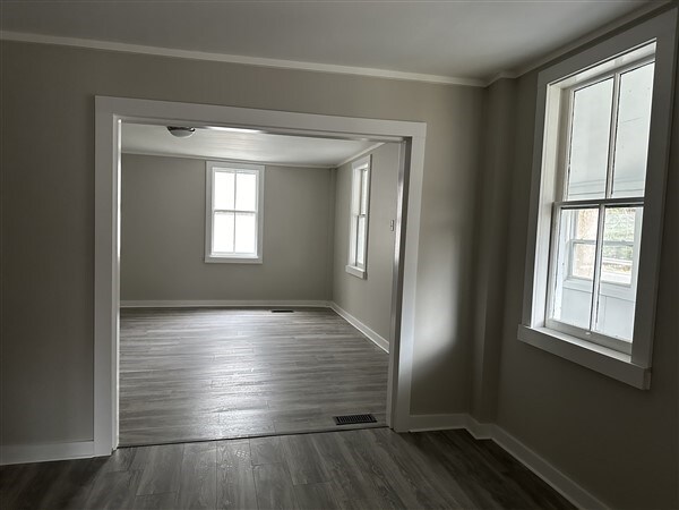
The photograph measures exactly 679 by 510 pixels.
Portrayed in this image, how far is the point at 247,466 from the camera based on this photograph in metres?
2.61

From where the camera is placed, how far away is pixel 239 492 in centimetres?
237

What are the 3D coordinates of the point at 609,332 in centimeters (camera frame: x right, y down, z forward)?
(134, 39, 226)

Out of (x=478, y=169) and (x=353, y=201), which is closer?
(x=478, y=169)

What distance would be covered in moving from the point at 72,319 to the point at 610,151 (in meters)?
3.04

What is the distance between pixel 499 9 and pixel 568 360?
5.87ft

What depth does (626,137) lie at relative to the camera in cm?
217

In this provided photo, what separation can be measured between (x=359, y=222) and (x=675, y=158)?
4.71 meters

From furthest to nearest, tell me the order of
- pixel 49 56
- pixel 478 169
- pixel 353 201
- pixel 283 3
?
pixel 353 201
pixel 478 169
pixel 49 56
pixel 283 3

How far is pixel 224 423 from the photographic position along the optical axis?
10.3ft

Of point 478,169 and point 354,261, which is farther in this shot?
point 354,261

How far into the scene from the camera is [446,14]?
2.11m

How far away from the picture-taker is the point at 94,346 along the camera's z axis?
2.66 metres

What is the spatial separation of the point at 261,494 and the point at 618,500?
172cm

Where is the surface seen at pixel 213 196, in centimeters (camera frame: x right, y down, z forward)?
(-202, -93, 727)

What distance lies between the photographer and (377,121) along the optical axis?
2.94 meters

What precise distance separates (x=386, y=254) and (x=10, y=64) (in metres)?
3.72

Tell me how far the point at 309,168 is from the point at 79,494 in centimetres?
600

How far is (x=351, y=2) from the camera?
203 cm

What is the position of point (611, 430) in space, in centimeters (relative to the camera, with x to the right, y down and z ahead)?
(130, 84, 218)

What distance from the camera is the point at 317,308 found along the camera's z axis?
7500mm

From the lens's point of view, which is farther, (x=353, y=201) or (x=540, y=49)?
(x=353, y=201)

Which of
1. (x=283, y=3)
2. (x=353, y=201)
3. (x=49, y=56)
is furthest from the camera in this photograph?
(x=353, y=201)
